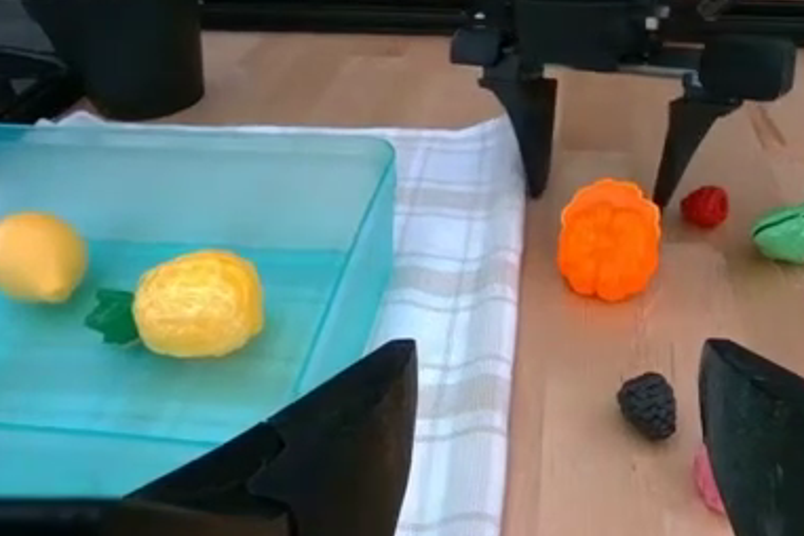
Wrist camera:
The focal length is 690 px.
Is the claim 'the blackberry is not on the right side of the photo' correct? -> no
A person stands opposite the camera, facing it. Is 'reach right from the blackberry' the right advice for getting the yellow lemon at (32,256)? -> yes
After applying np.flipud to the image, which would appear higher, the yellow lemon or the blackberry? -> the blackberry
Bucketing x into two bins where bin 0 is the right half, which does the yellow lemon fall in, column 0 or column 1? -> column 1
